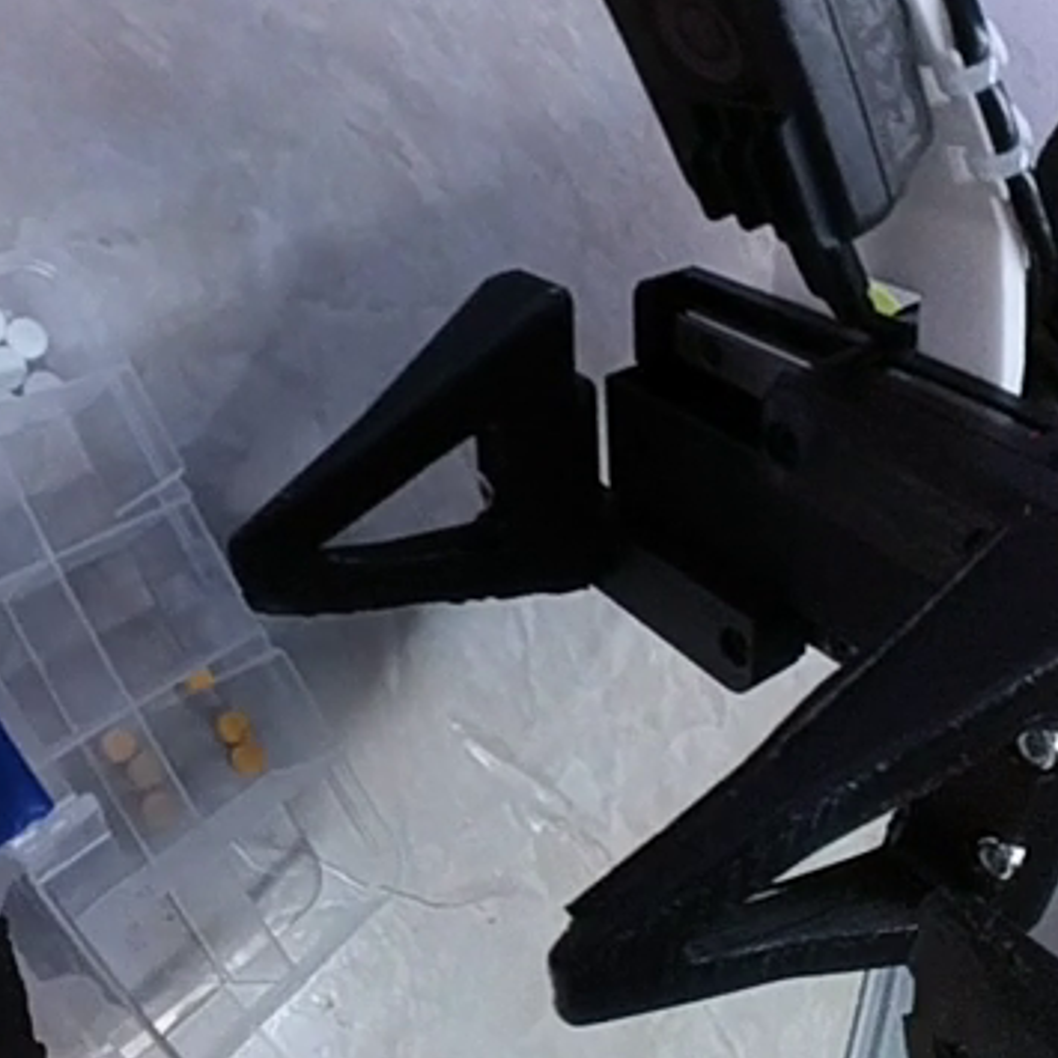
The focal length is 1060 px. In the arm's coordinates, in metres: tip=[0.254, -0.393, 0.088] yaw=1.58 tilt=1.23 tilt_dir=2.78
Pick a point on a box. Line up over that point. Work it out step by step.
Box: at (117, 606)
Going straight down, the gripper lands at: (98, 1010)
Error right in the picture: about -0.006 m
Error up in the picture: about 0.068 m
Picture right, in the arm's axes = (cos(yaw), sin(yaw)) = (cos(1.58), sin(1.58)) = (-0.009, 1.000)
Picture up, in the arm's axes = (-sin(yaw), cos(yaw)) = (-1.000, -0.009)
Move = error right * picture right + error up * picture up = -0.006 * (-0.009, 1.000) + 0.068 * (-1.000, -0.009) = (-0.068, -0.007) m
New position = tip + move = (0.254, -0.393) + (-0.068, -0.007) = (0.186, -0.400) m
Length of the move = sqrt((-0.068)^2 + (-0.007)^2) = 0.068 m
Lined up already (within 0.02 m)? 0.068 >= 0.02, so no
